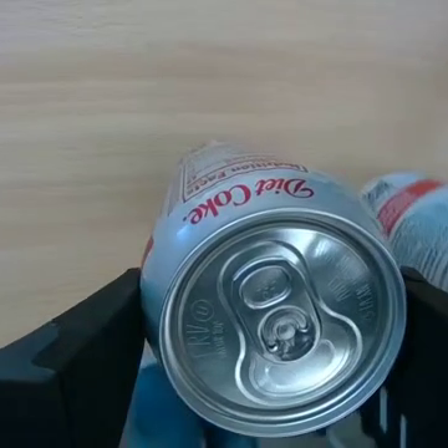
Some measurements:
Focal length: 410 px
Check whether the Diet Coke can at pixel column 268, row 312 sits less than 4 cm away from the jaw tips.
yes
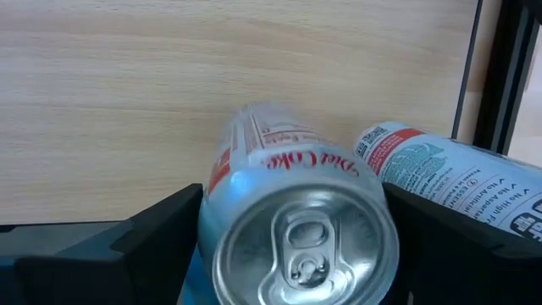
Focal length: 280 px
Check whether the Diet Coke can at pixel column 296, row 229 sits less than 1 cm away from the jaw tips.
no
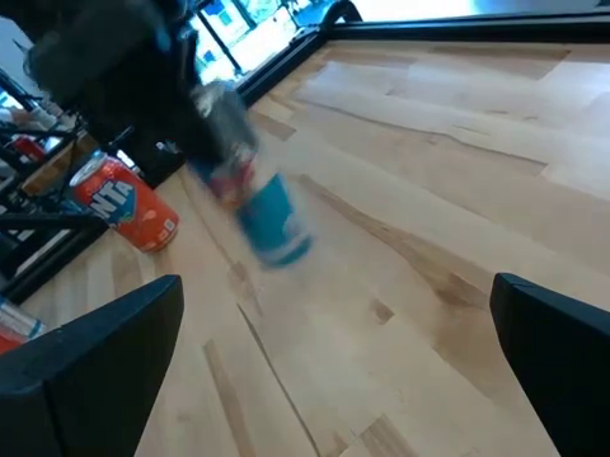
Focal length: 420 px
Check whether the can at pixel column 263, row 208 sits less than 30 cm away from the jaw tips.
yes
